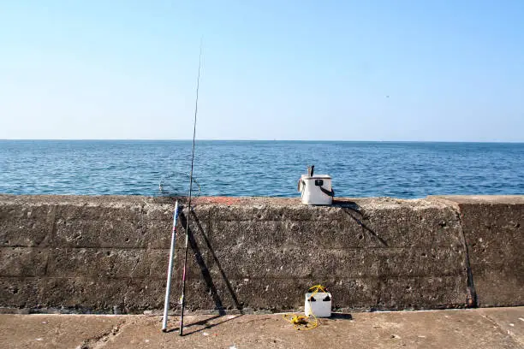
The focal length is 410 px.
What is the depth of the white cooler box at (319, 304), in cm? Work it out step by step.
Opposite edges: (304, 304), (331, 304)
Actual size ≈ 24.5 cm
Apparent size = 331 − 304 = 27 px
Depth = focal length × actual size ÷ apparent size = 410 × 24.5 ÷ 27 = 372.0 cm
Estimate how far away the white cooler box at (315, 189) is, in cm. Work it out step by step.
Opposite edges: (299, 189), (332, 189)
Actual size ≈ 32.4 cm
Apparent size = 332 − 299 = 33 px
Depth = focal length × actual size ÷ apparent size = 410 × 32.4 ÷ 33 = 402.5 cm
